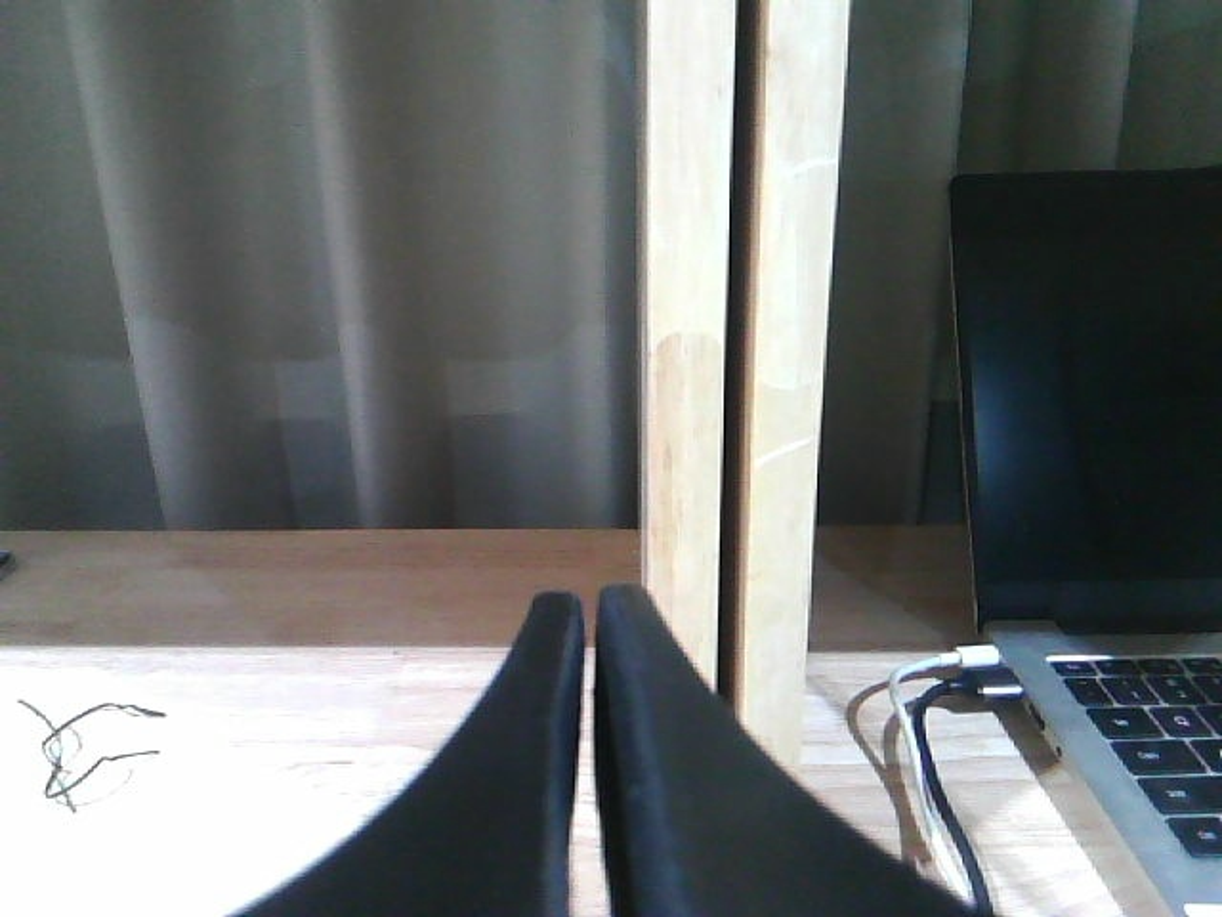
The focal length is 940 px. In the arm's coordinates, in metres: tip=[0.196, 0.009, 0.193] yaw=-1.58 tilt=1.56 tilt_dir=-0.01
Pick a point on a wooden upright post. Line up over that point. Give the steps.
Wooden upright post: pixel (785, 367)
Spot straight below the gripper: below the image
Offset right in the image: about 0.053 m
Offset up in the image: about 0.131 m
Image right, in the arm's axes = (cos(yaw), sin(yaw)) = (cos(-1.58), sin(-1.58)) = (-0.009, -1.000)
Image up, in the arm's axes = (-sin(yaw), cos(yaw)) = (1.000, -0.009)
Move = offset right * image right + offset up * image up = 0.053 * (-0.009, -1.000) + 0.131 * (1.000, -0.009) = (0.131, -0.054) m
Target = tip + move = (0.196, 0.009) + (0.131, -0.054) = (0.327, -0.045) m
Distance to move = sqrt(0.131^2 + (-0.054)^2) = 0.142 m
Lined up before moving (within 0.02 m)? 0.142 >= 0.02, so no
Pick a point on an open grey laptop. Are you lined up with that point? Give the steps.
Open grey laptop: pixel (1098, 480)
Spot straight below the gripper: below the image
Offset right in the image: about 0.240 m
Offset up in the image: about 0.299 m
Image right, in the arm's axes = (cos(yaw), sin(yaw)) = (cos(-1.58), sin(-1.58)) = (-0.009, -1.000)
Image up, in the arm's axes = (-sin(yaw), cos(yaw)) = (1.000, -0.009)
Move = offset right * image right + offset up * image up = 0.240 * (-0.009, -1.000) + 0.299 * (1.000, -0.009) = (0.297, -0.243) m
Target = tip + move = (0.196, 0.009) + (0.297, -0.243) = (0.493, -0.234) m
Distance to move = sqrt(0.297^2 + (-0.243)^2) = 0.384 m
Lined up (within 0.02 m)? 0.384 >= 0.02, so no
